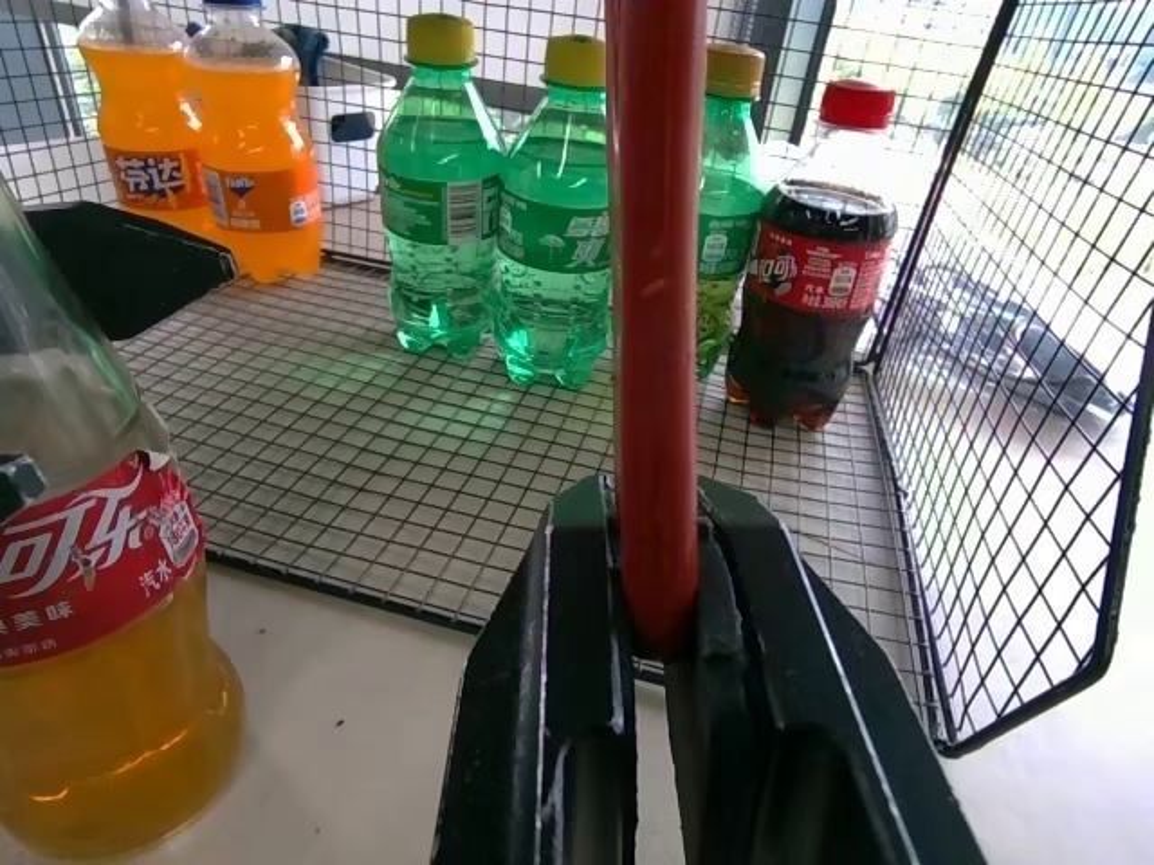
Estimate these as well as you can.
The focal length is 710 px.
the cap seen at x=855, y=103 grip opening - 0.7 inches
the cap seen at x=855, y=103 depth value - 11.4 inches
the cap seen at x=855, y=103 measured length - 1.1 inches
